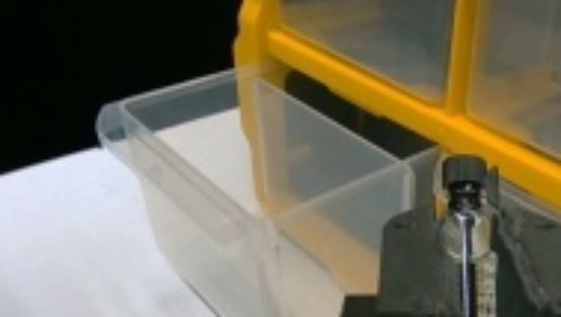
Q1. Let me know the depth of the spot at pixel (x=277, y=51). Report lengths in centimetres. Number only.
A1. 33.0

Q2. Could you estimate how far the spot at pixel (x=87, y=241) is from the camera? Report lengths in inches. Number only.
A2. 15.4

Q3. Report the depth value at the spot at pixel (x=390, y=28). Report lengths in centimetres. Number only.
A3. 26.2

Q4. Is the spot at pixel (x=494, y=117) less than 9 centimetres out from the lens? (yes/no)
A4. No

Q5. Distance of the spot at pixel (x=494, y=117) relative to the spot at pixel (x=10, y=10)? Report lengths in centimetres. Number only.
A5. 82.9

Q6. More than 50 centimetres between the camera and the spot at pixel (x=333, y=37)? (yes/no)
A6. No

